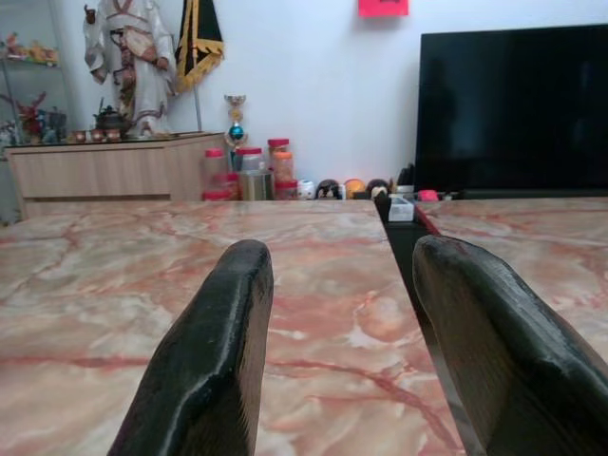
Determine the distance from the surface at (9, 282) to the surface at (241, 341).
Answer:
The 3D distance between the surface at (9, 282) and the surface at (241, 341) comes to 650 mm.
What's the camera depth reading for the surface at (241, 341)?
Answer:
The z-distance from the camera to the surface at (241, 341) is 62 mm.
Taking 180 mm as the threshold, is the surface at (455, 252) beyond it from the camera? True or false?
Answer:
False.
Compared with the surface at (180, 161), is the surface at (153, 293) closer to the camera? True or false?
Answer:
True.
